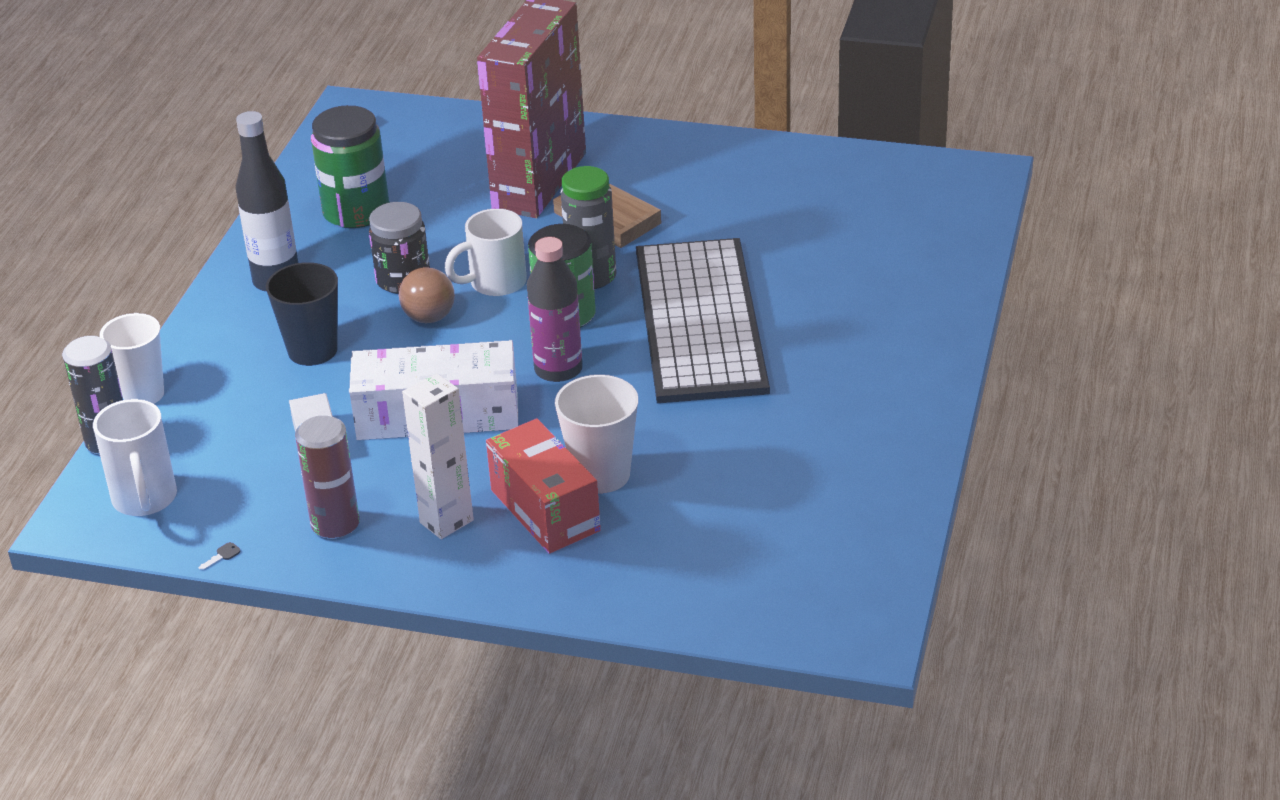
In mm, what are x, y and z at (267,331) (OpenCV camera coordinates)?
(-447, -82, 2775)

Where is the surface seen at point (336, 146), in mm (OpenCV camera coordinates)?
(-376, -314, 2861)

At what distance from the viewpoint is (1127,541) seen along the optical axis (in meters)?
3.53

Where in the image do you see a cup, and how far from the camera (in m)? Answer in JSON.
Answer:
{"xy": [599, 426], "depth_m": 2.442}

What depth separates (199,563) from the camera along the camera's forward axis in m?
2.46

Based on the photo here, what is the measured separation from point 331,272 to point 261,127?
0.634ft

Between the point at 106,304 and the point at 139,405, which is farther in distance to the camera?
the point at 106,304

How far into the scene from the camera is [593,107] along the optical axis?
4580 millimetres

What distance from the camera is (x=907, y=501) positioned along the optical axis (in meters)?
2.49

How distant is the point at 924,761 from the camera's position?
3195 millimetres

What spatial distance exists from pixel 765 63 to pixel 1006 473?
32.28 inches

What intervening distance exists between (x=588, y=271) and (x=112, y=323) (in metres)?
0.55

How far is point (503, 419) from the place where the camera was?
8.529 ft

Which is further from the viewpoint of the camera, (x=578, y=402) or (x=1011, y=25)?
(x=1011, y=25)

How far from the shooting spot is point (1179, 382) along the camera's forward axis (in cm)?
382.6

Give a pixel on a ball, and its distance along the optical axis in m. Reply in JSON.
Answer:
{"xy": [426, 295], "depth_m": 2.729}

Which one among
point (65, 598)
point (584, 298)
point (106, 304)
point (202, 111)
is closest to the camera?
point (584, 298)

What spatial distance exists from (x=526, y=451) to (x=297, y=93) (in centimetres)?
237.5

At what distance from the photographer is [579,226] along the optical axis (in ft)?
9.03
